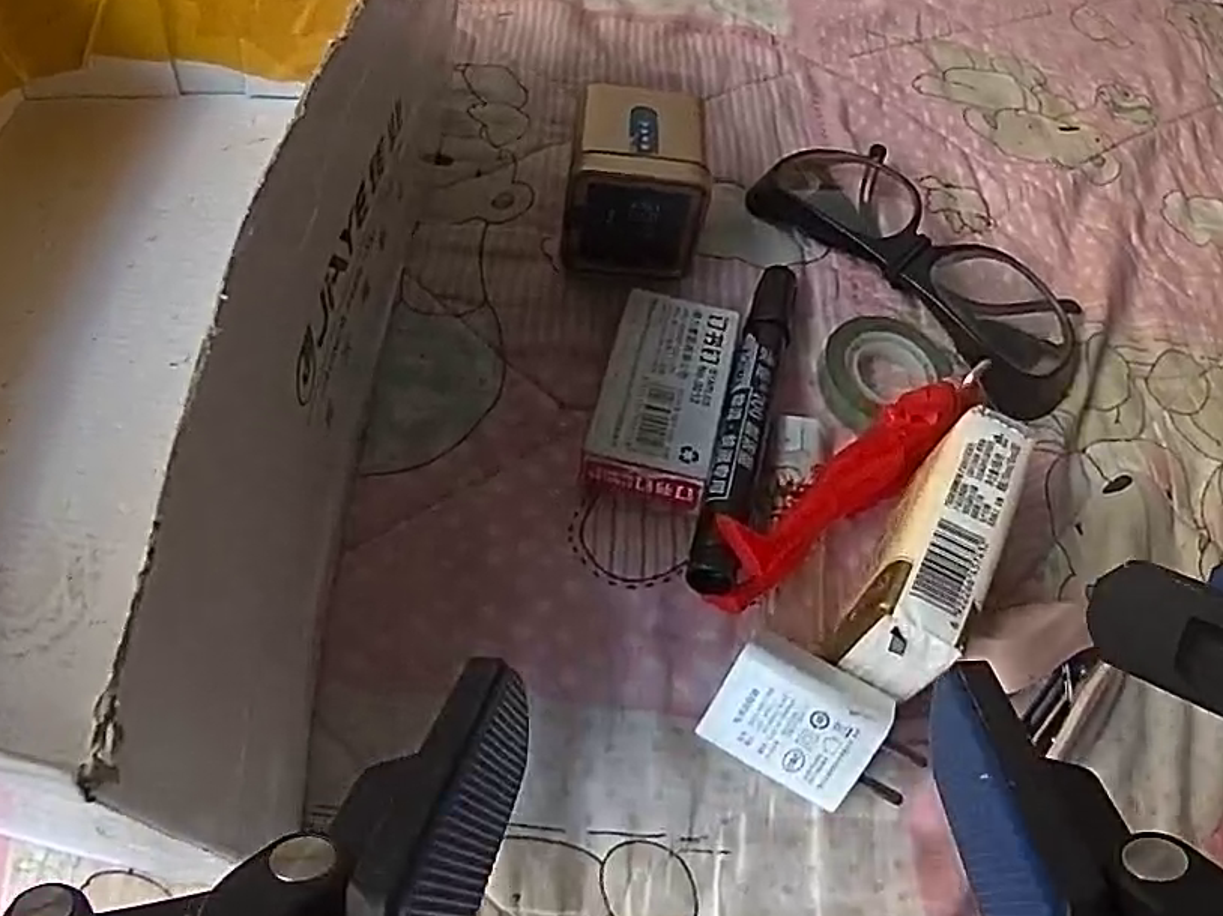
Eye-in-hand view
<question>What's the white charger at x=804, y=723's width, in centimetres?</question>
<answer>4.2cm</answer>
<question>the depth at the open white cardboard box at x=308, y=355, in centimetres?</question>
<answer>19.1cm</answer>
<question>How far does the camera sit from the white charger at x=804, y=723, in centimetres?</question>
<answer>22.1cm</answer>
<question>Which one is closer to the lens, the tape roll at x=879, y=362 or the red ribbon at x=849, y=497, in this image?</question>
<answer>the red ribbon</answer>
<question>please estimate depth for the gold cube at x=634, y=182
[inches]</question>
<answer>11.5in</answer>
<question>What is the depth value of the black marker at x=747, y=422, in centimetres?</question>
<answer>28.3cm</answer>
